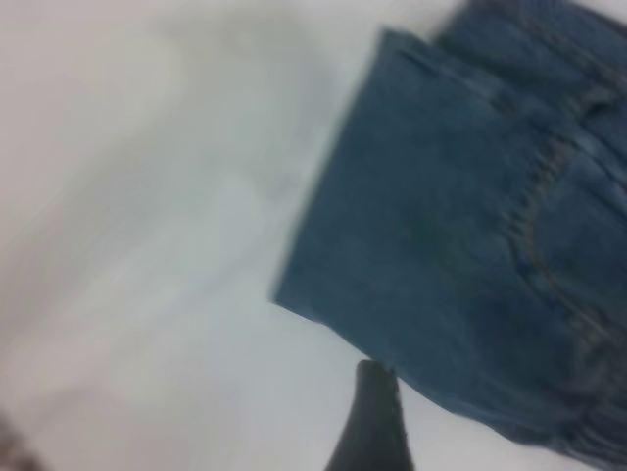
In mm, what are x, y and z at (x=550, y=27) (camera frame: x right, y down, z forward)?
(141, -124, 351)

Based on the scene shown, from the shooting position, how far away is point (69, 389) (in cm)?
44.4

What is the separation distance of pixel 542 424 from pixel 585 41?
0.720 feet

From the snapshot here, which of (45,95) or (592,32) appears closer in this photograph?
(592,32)

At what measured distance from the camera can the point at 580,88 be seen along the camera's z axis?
34.2cm

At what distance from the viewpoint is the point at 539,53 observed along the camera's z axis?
0.352 metres

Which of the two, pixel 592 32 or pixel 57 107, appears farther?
pixel 57 107

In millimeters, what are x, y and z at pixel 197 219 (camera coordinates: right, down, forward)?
(-78, -15, 418)

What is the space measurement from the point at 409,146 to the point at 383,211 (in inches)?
1.69

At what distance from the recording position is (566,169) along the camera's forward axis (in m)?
0.340

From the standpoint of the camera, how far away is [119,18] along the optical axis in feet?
1.499

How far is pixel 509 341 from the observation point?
1.126 ft

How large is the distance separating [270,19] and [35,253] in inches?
9.85

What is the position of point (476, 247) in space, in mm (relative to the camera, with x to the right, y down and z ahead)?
(100, 4, 353)

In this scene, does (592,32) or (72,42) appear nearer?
(592,32)

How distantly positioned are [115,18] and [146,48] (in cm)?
4.0

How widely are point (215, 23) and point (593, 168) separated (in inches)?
10.56

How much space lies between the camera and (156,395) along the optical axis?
419mm

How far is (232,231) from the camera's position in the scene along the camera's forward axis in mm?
408

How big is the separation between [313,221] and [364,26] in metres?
0.130

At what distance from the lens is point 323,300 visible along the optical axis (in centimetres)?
38.1
